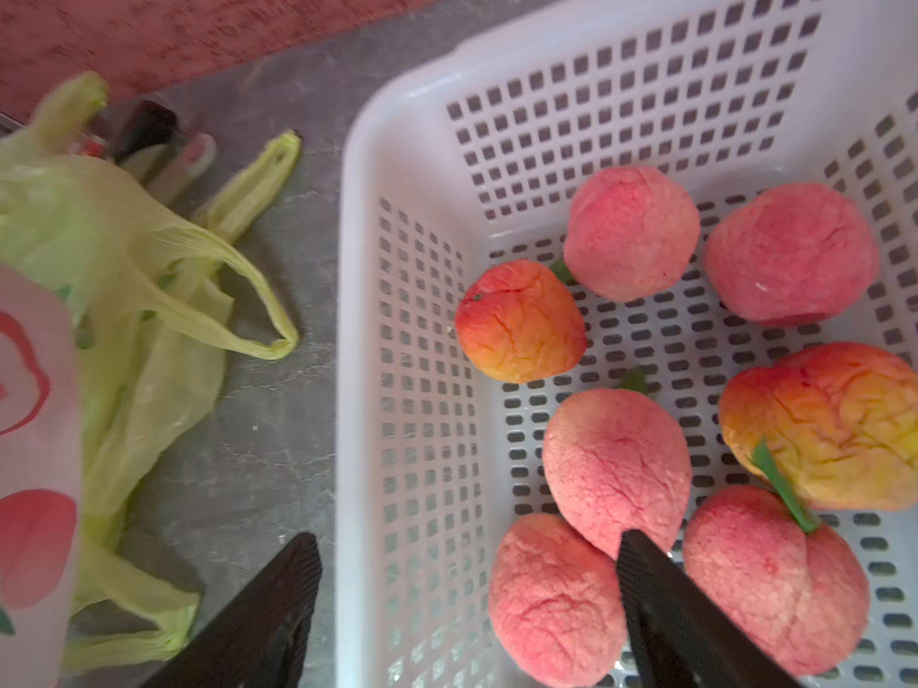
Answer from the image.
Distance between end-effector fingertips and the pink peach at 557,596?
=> Approx. 8.8 cm.
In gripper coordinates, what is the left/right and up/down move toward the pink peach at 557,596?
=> 3.8 cm to the right / 7.1 cm down.
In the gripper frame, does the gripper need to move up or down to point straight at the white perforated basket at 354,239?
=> Up.
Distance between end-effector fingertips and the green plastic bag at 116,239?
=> Approx. 35.6 cm.
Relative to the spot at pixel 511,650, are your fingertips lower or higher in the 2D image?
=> Higher.
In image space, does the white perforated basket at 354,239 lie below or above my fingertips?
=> Above.
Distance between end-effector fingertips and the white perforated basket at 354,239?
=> Approx. 13.6 cm.
